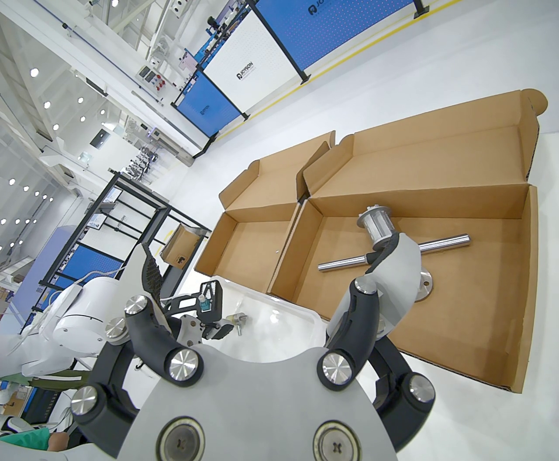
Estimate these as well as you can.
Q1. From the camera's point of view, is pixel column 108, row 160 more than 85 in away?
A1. yes

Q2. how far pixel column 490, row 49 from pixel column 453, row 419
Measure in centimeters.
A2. 203.3 cm

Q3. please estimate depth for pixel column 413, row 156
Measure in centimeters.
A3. 39.4 cm

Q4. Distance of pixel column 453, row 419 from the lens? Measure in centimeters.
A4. 20.8 cm

